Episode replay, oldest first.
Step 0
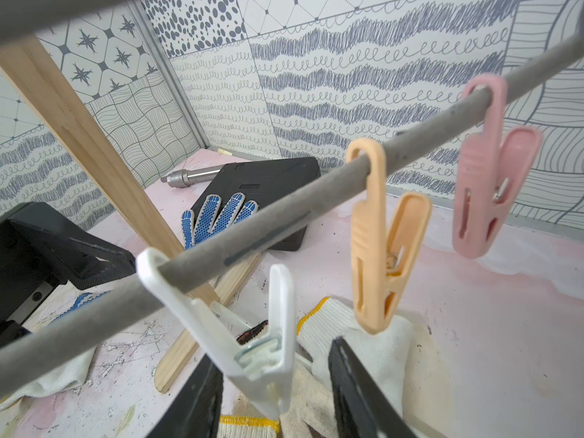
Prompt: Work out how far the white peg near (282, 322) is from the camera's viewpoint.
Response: 8.0 cm

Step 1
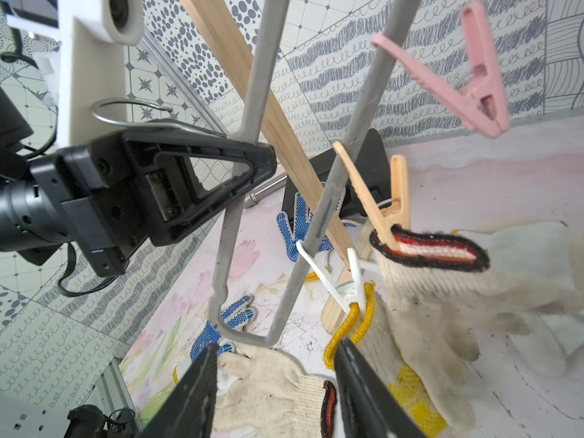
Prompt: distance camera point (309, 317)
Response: 42.6 cm

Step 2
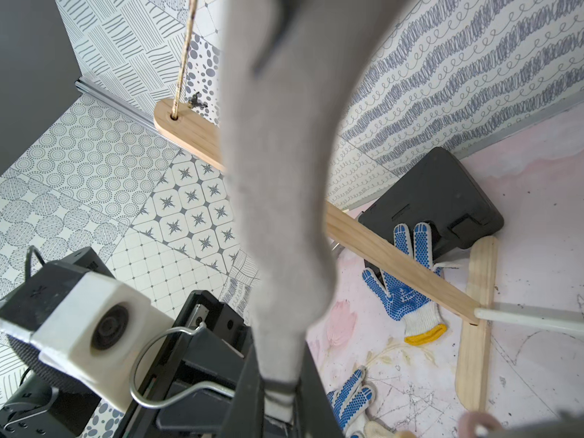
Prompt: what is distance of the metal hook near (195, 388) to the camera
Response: 13.0 cm

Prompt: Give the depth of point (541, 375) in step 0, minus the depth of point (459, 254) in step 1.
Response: 10.8 cm

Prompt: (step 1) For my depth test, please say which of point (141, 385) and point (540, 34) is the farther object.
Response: point (141, 385)

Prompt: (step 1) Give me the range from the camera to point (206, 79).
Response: 73.1 cm

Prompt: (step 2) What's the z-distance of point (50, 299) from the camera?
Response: 9.0 cm

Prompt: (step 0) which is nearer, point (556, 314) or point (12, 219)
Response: point (12, 219)

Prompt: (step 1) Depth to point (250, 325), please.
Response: 48.2 cm

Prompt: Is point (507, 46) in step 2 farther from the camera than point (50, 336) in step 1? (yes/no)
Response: no

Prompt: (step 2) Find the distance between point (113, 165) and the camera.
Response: 73.2 cm

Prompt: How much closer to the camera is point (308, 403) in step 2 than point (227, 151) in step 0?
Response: 72.6 cm

